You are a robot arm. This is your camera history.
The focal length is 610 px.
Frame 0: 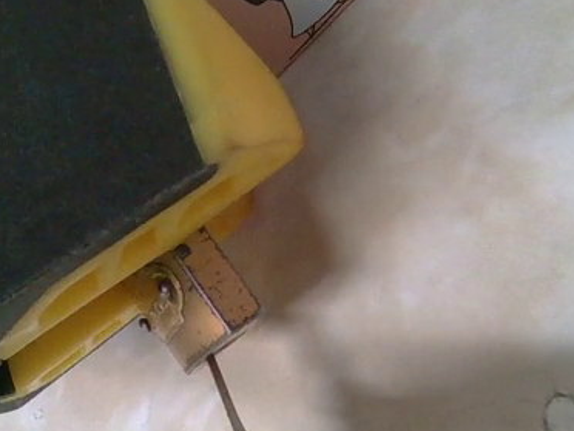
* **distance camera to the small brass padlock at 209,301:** 4 in
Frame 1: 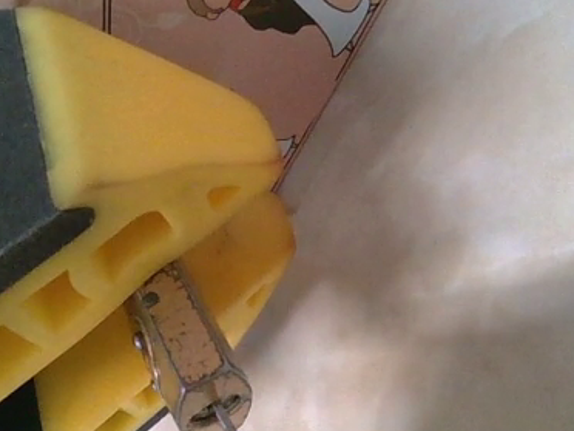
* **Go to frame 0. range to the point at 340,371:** 4 in
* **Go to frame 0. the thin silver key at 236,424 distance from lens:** 5 in
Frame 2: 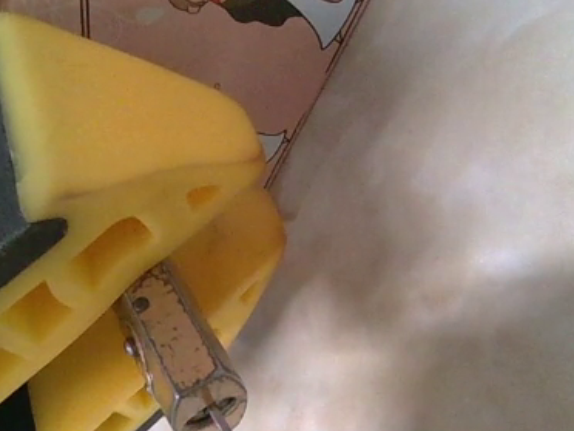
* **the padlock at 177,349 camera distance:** 4 in
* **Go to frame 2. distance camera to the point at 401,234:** 4 in
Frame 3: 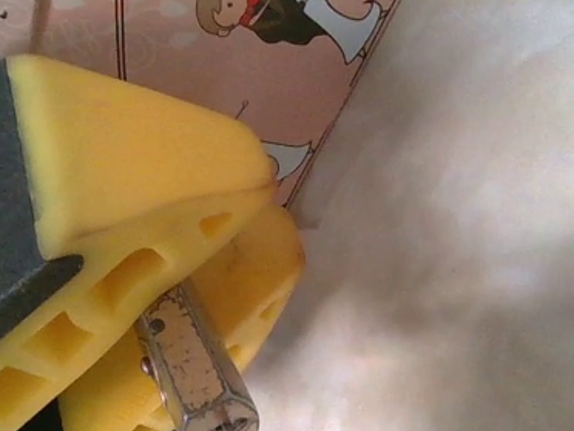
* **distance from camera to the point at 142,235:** 3 in
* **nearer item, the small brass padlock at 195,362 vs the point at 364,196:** the small brass padlock at 195,362
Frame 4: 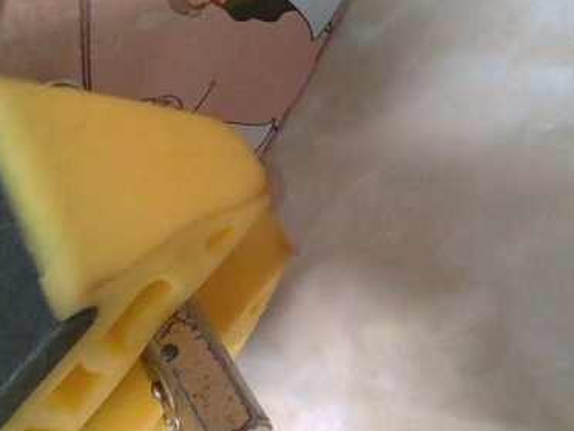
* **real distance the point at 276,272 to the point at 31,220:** 2 in
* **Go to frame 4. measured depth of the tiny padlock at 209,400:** 3 in
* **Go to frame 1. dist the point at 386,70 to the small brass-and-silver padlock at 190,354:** 3 in
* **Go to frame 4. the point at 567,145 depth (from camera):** 4 in
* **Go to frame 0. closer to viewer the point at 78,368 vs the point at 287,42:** the point at 287,42
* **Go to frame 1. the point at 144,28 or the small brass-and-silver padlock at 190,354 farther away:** the point at 144,28
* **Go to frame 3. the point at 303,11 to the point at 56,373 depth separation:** 2 in
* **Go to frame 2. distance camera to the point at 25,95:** 3 in
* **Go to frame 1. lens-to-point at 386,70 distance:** 5 in
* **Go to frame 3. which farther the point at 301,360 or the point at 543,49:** the point at 301,360
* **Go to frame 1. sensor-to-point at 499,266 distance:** 4 in
